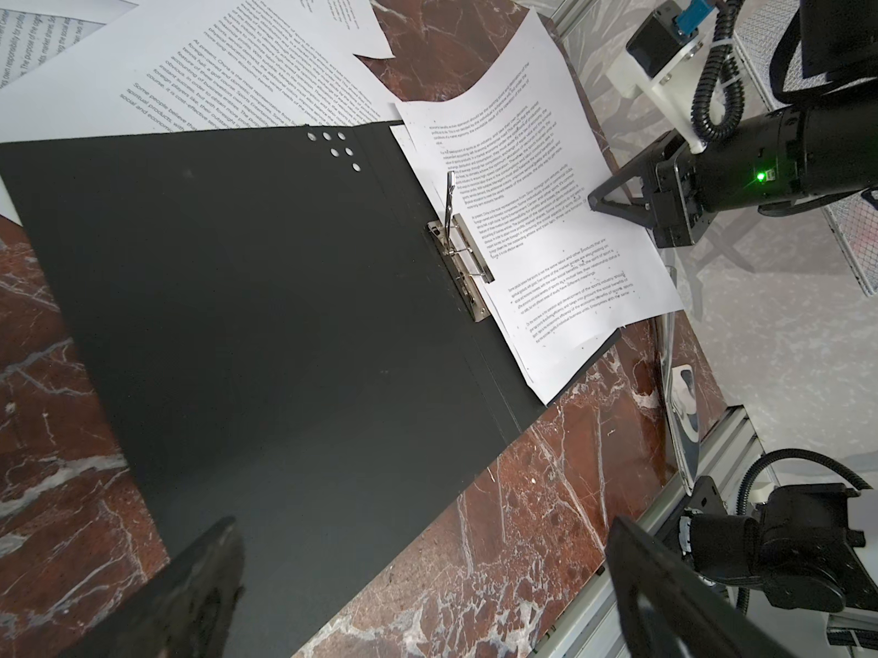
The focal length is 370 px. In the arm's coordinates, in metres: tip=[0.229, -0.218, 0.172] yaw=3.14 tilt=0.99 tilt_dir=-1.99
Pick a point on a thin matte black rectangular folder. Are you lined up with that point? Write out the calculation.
Thin matte black rectangular folder: pixel (311, 393)
Going straight down, the gripper lands at: (280, 517)
Error right in the picture: about 0.010 m
Error up in the picture: about 0.070 m
Picture right, in the arm's axes = (cos(yaw), sin(yaw)) = (cos(3.14), sin(3.14)) = (-1.000, 0.002)
Picture up, in the arm's axes = (-sin(yaw), cos(yaw)) = (-0.002, -1.000)
Move = error right * picture right + error up * picture up = 0.010 * (-1.000, 0.002) + 0.070 * (-0.002, -1.000) = (-0.010, -0.070) m
New position = tip + move = (0.229, -0.218) + (-0.010, -0.070) = (0.219, -0.288) m
Length of the move = sqrt((-0.010)^2 + (-0.070)^2) = 0.071 m
Lined up (within 0.02 m)? 0.071 >= 0.02, so no
